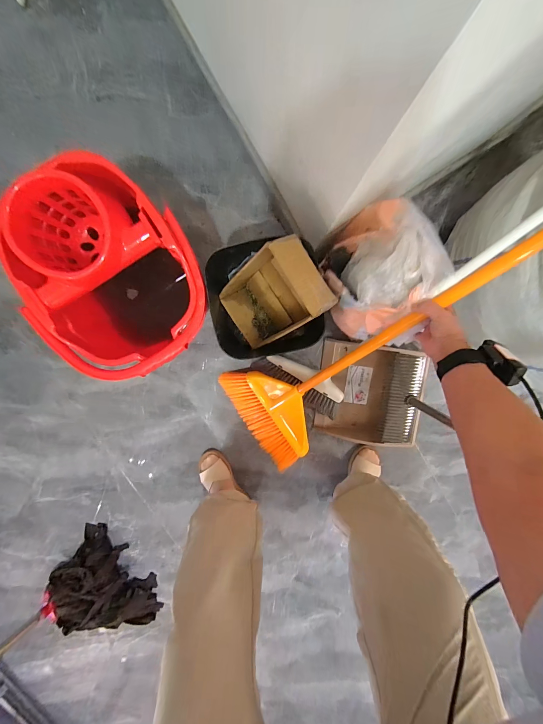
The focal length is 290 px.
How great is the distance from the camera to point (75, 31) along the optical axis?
2.321 ft

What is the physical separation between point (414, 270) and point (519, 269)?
0.18m

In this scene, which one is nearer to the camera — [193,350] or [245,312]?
[245,312]

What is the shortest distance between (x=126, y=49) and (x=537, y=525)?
1182 millimetres

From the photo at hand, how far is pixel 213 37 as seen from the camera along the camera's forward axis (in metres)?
0.59

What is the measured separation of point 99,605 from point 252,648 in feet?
2.17

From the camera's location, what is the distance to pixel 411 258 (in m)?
0.49

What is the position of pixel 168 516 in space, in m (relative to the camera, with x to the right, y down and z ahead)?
(-0.320, 0.481, 0.893)

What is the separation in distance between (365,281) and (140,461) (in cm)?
78.7

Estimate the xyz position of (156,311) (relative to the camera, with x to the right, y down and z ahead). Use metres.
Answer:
(-0.323, -0.142, 0.809)

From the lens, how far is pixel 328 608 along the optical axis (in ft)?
3.12

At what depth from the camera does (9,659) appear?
0.95 m

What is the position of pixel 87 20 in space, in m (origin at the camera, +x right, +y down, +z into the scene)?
(-0.452, -0.840, 0.705)

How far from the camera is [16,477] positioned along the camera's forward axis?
872 millimetres

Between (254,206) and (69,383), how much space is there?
0.72m

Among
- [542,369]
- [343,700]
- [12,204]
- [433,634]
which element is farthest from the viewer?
[343,700]

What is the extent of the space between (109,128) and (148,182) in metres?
0.16

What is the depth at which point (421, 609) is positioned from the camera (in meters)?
0.42

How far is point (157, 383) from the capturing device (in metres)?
0.82

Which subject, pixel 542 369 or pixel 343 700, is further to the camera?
pixel 343 700

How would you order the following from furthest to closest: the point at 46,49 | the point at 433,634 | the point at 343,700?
the point at 343,700 > the point at 46,49 > the point at 433,634

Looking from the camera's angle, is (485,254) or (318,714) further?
(318,714)

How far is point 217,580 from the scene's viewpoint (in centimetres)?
50.2
